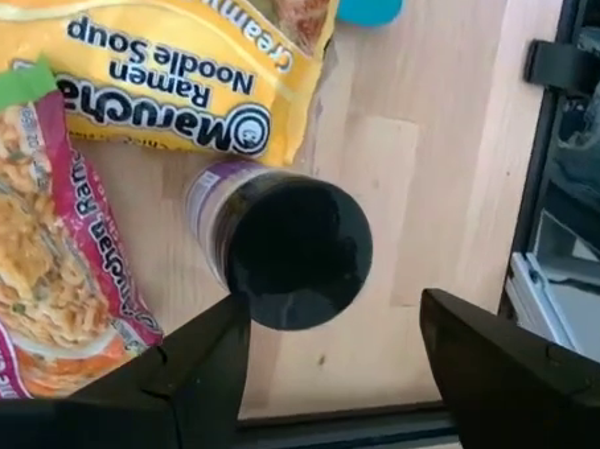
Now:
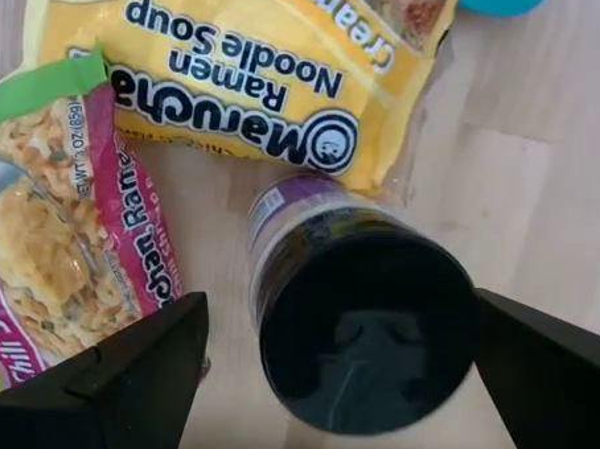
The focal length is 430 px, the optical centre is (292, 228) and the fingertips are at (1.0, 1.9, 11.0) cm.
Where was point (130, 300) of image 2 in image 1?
[90, 279]
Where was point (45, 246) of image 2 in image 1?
[11, 236]
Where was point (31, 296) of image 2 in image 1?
[1, 282]
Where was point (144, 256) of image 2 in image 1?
[98, 241]
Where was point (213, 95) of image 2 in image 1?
[149, 97]
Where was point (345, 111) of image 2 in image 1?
[259, 105]
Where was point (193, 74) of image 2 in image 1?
[131, 80]
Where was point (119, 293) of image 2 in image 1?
[80, 273]
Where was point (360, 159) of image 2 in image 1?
[273, 143]
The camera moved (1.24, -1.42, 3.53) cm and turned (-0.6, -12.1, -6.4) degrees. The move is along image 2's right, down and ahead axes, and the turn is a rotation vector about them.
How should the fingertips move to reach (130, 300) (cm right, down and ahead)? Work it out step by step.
In image 1: (90, 279)
Lens distortion: small
Corrected for the turn = (90, 279) rotated by (0.6, 12.1, 6.4) degrees = (188, 255)
Disparity in x = 188 - 130 = 58 px
Pixels from centre = 188 - 292 = -104 px
Depth = (focal length · move right - pixels from centre · move ahead) / disparity = (430 · 1.24 - (-104) · 3.53) / 58 = (533.2 - (-367.12)) / 58 = 900.32 / 58 = 15.5 cm
Right of the camera = (x - centre x) · depth / focal length = (130 - 292) · 15.5 / 430 = -5.8 cm
Down from the camera = (y - centre y) · depth / focal length = (300 - 228) · 15.5 / 430 = 2.6 cm
From the fingertips = (right, down, depth) - fingertips = (-5.8, 2.6, 15.5) - (1.0, 1.9, 11.0) = (-6.8, 0.7, 4.5) cm
Between the fingers? no
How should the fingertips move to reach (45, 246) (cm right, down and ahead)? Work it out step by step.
In image 1: (11, 236)
Lens distortion: small
Corrected for the turn = (11, 236) rotated by (0.6, 12.1, 6.4) degrees = (127, 207)
Disparity in x = 127 - 45 = 82 px
Pixels from centre = 127 - 292 = -165 px
Depth = (focal length · move right - pixels from centre · move ahead) / disparity = (430 · 1.24 - (-165) · 3.53) / 82 = (533.2 - (-582.45)) / 82 = 1115.65 / 82 = 13.6 cm
Right of the camera = (x - centre x) · depth / focal length = (45 - 292) · 13.6 / 430 = -7.8 cm
Down from the camera = (y - centre y) · depth / focal length = (246 - 228) · 13.6 / 430 = 0.6 cm
From the fingertips = (right, down, depth) - fingertips = (-7.8, 0.6, 13.6) - (1.0, 1.9, 11.0) = (-8.8, -1.3, 2.6) cm
Between the fingers? no
